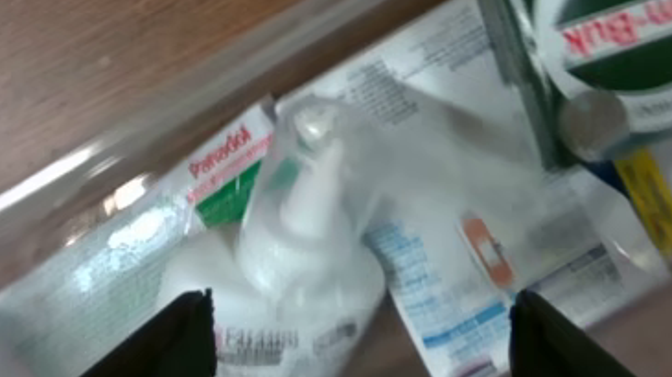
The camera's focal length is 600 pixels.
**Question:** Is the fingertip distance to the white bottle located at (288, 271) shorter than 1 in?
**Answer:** no

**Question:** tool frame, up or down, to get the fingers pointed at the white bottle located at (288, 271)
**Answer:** down

